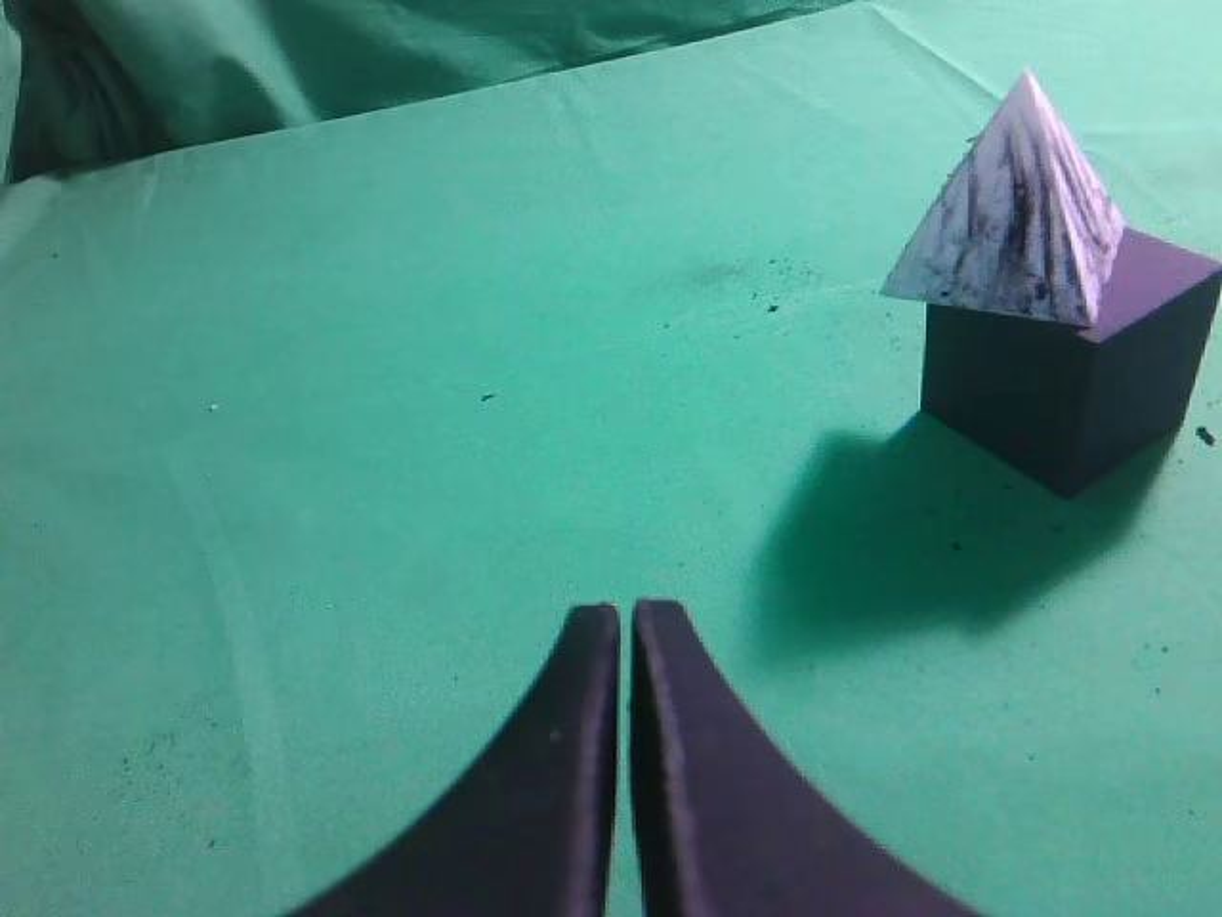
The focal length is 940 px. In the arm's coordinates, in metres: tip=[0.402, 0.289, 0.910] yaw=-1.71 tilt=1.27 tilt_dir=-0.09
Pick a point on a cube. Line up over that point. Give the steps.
Cube: at (1070, 373)
Spot straight below the gripper: below the image
Offset right in the image ≈ 0.120 m
Offset up in the image ≈ 0.153 m
Image right, in the arm's axes = (cos(yaw), sin(yaw)) = (cos(-1.71), sin(-1.71)) = (-0.139, -0.990)
Image up, in the arm's axes = (-sin(yaw), cos(yaw)) = (0.990, -0.139)
Move = offset right × image right + offset up × image up = 0.120 × (-0.139, -0.990) + 0.153 × (0.990, -0.139) = (0.135, -0.140) m
New position = tip + move = (0.402, 0.289) + (0.135, -0.140) = (0.537, 0.149) m
Distance to move = √(0.135² + (-0.140)²) = 0.194 m
Lined up to begin with (within 0.02 m)? 0.194 ≥ 0.02, so no
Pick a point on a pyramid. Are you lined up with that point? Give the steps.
Pyramid: at (1012, 213)
Spot straight below the gripper: below the image
Offset right in the image ≈ 0.110 m
Offset up in the image ≈ 0.185 m
Image right, in the arm's axes = (cos(yaw), sin(yaw)) = (cos(-1.71), sin(-1.71)) = (-0.139, -0.990)
Image up, in the arm's axes = (-sin(yaw), cos(yaw)) = (0.990, -0.139)
Move = offset right × image right + offset up × image up = 0.110 × (-0.139, -0.990) + 0.185 × (0.990, -0.139) = (0.168, -0.135) m
New position = tip + move = (0.402, 0.289) + (0.168, -0.135) = (0.570, 0.154) m
Distance to move = √(0.168² + (-0.135)²) = 0.216 m
Lined up (within 0.02 m)? 0.216 ≥ 0.02, so no
